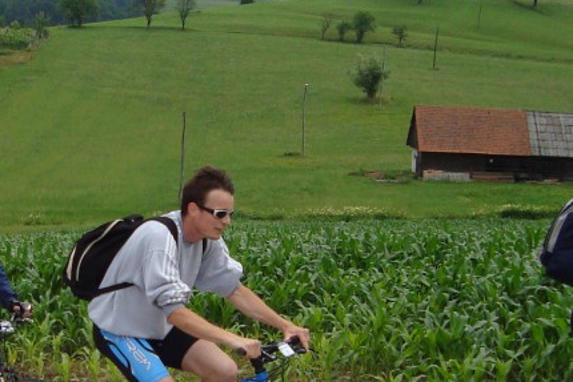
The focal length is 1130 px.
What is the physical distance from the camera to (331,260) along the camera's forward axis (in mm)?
13794

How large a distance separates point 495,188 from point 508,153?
6658 millimetres

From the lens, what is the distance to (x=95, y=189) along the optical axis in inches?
2319

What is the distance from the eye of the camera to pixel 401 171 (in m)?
67.3

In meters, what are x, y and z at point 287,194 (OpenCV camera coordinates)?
(0.03, 0.21, 56.70)

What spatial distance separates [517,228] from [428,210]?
1313 inches

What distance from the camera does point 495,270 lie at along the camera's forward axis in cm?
1168

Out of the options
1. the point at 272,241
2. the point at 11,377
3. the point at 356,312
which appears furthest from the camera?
the point at 272,241

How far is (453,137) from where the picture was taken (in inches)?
2726

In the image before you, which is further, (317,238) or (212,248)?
(317,238)

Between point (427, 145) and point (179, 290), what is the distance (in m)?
63.4

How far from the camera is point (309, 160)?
221ft

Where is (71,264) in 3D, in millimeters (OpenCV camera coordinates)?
(-1052, 359, 5499)

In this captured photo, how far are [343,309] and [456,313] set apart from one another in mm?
1288

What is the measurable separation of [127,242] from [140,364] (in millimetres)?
577

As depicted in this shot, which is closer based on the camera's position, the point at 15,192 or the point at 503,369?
the point at 503,369

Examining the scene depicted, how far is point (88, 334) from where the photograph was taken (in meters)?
10.7

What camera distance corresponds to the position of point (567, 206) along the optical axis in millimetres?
5336

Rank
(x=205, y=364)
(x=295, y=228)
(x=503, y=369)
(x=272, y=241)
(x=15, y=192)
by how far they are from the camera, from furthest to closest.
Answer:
(x=15, y=192) > (x=295, y=228) > (x=272, y=241) > (x=503, y=369) > (x=205, y=364)

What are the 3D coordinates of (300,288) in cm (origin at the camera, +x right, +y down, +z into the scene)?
(15, 103, 1193)

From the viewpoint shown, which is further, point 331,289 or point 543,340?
point 331,289

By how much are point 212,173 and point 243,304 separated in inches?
28.1

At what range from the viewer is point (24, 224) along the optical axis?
4877cm
